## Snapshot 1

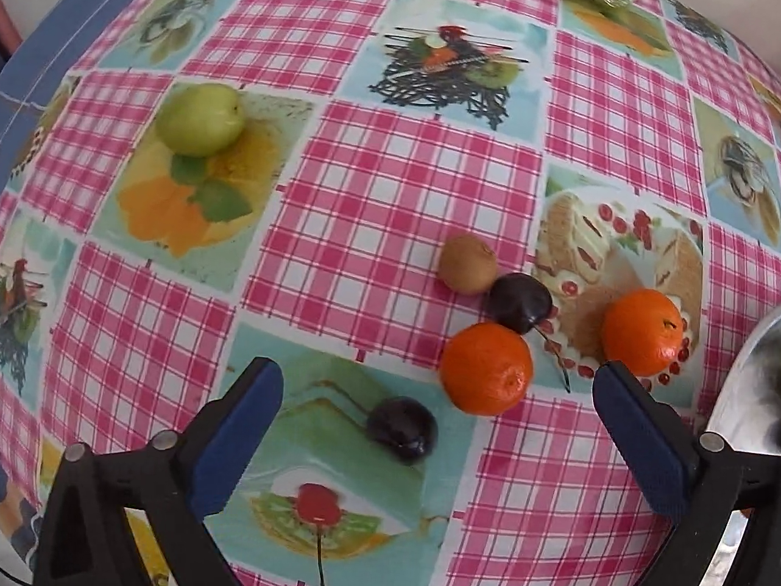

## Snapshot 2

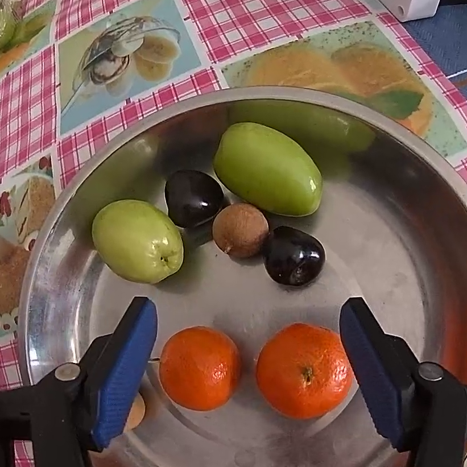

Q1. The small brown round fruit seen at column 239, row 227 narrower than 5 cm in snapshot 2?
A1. Yes.

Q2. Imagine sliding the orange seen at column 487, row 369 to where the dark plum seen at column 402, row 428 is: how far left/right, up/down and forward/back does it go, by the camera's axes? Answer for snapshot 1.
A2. 3.0 cm left, 2.2 cm down and 0.3 cm back.

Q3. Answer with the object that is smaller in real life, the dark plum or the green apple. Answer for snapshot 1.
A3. The dark plum.

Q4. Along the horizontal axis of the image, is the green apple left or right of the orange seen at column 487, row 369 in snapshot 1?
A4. Left.

